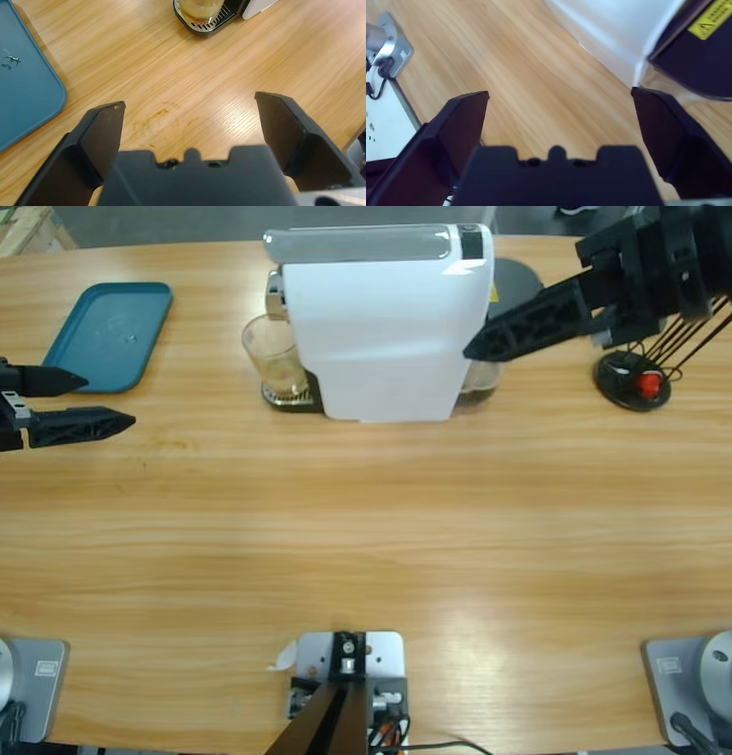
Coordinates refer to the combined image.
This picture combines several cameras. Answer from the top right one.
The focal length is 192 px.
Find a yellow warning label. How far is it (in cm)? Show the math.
Location: (720, 12)
Opposite edges: (712, 3), (728, 17)
Span in pixels = √((728 - 712)² + (17 - 3)²) = 21 px
Actual span ≈ 1.4 cm
Depth = focal length × actual span / span in pixels = 192 × 1.4 / 21 = 12.8 cm
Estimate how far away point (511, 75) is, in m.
0.379
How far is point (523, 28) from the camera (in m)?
0.378
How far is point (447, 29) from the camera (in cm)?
45.0
